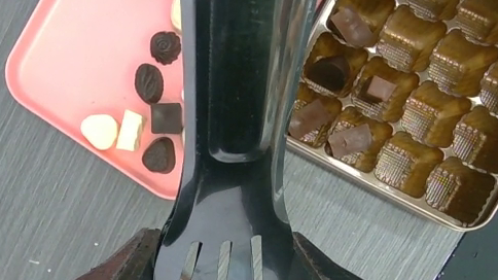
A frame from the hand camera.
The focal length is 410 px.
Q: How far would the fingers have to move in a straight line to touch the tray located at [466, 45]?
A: Approximately 28.3 cm
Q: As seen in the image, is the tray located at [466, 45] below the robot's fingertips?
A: No
